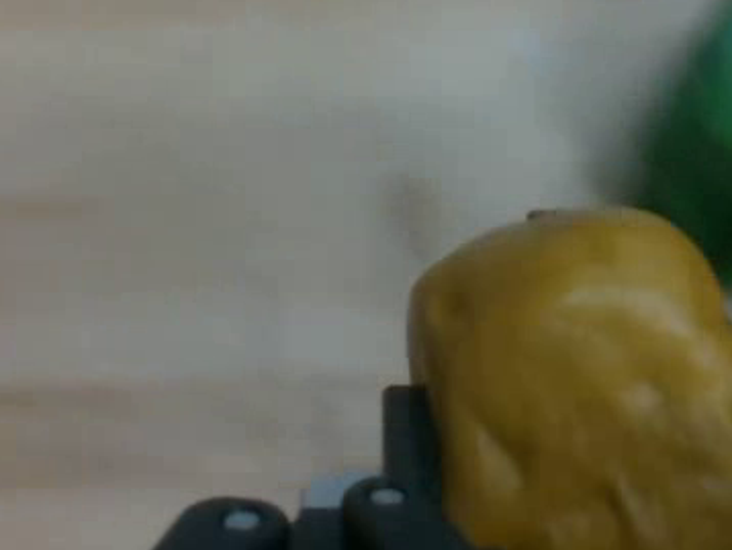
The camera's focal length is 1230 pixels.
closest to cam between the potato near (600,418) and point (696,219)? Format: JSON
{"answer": "potato near (600,418)"}

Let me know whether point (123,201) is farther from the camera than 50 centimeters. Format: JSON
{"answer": false}

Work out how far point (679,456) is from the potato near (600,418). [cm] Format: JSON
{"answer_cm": 1}

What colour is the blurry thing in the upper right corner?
The blurry thing in the upper right corner is green.

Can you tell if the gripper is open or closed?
It isn't clear, because only part of the gripper is in view at the bottom edge.

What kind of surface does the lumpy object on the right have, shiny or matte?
Shiny, with uneven bumps

